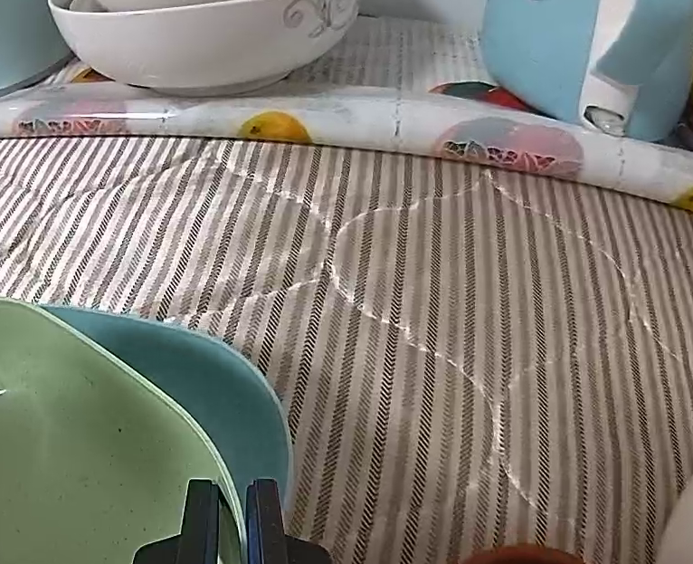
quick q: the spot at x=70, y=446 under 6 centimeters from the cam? no
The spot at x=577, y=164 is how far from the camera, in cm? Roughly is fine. roughly 27 centimeters
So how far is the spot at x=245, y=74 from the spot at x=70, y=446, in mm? roughly 216 millimeters
